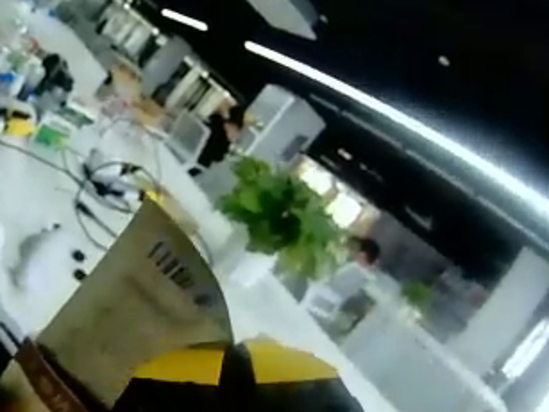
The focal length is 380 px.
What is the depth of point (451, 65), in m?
2.895
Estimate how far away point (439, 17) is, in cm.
253.2
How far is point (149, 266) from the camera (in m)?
0.130
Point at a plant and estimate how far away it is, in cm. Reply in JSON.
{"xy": [285, 219], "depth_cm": 87.6}
